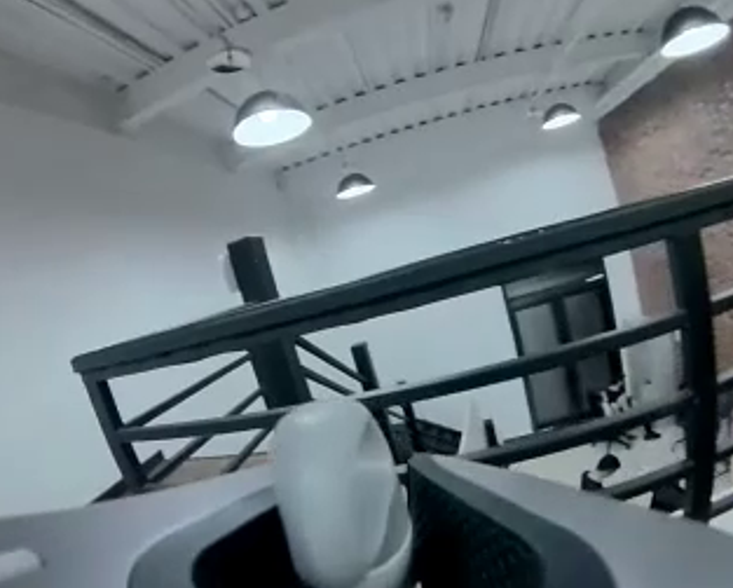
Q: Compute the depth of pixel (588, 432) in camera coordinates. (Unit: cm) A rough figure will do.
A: 60 cm.
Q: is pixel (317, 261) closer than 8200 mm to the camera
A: Yep.
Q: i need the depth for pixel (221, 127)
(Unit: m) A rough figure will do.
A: 3.82 m.
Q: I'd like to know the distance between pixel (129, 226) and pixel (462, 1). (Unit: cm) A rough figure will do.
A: 343 cm.
